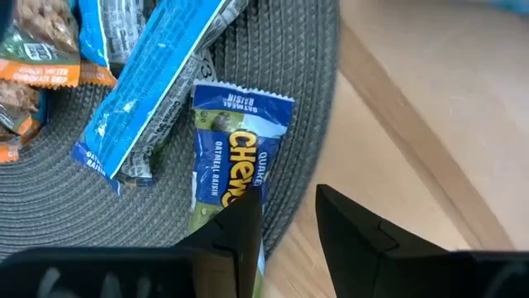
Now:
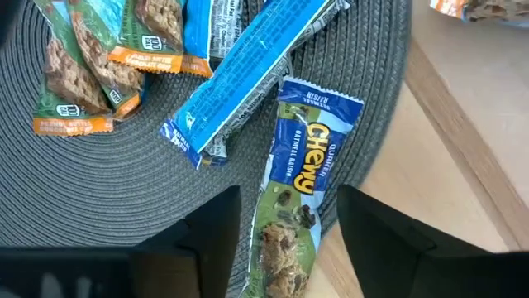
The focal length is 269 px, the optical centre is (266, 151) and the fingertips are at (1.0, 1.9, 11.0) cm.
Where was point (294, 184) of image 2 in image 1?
[223, 203]
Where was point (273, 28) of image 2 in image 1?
[173, 23]
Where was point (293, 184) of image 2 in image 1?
[221, 203]
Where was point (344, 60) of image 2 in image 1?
[270, 53]
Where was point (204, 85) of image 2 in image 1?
[108, 98]
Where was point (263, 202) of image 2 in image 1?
[193, 226]
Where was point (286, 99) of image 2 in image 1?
[202, 106]
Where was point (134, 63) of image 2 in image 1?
[23, 78]
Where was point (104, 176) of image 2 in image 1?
[21, 212]
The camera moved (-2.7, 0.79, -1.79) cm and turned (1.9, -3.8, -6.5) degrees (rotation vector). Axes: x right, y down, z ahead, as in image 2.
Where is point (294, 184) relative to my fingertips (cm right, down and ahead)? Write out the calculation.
Match in image 1: (223, 203)
Lens distortion: small
Without the rotation = (223, 203) rotated by (-1.9, 3.8, 6.5) degrees = (235, 208)
Parallax in x = 235 − 294 = -59 px
Pixels from centre = 235 − 266 = -31 px
Depth = (focal length × move right − pixels from centre × move ahead) ÷ parallax = (269 × (-2.7) − (-31) × (-1.79)) ÷ (-59) = (-726.3 − 55.49) ÷ (-59) = -781.79 ÷ (-59) = 13.3 cm
Right of the camera = (x − centre x) × depth ÷ focal length = (294 − 266) × 13.3 ÷ 269 = 1.4 cm
Down from the camera = (y − centre y) × depth ÷ focal length = (184 − 151) × 13.3 ÷ 269 = 1.6 cm
Offset = (right, down, depth) − fingertips = (1.4, 1.6, 13.3) − (1.0, 1.9, 11.0) = (0.4, -0.3, 2.3) cm
Between the fingers? no
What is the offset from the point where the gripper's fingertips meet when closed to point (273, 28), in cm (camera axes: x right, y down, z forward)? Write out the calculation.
Match in image 1: (173, 23)
Lens distortion: small
Without the rotation = (173, 23) rotated by (-1.9, 3.8, 6.5) degrees = (208, 28)
Parallax in x = 208 − 273 = -65 px
Pixels from centre = 208 − 266 = -58 px
Depth = (focal length × move right − pixels from centre × move ahead) ÷ parallax = (269 × (-2.7) − (-58) × (-1.79)) ÷ (-65) = (-726.3 − 103.82) ÷ (-65) = -830.12 ÷ (-65) = 12.8 cm
Right of the camera = (x − centre x) × depth ÷ focal length = (273 − 266) × 12.8 ÷ 269 = 0.3 cm
Down from the camera = (y − centre y) × depth ÷ focal length = (28 − 151) × 12.8 ÷ 269 = -5.9 cm
Offset = (right, down, depth) − fingertips = (0.3, -5.9, 12.8) − (1.0, 1.9, 11.0) = (-0.7, -7.8, 1.8) cm
Between the fingers? no
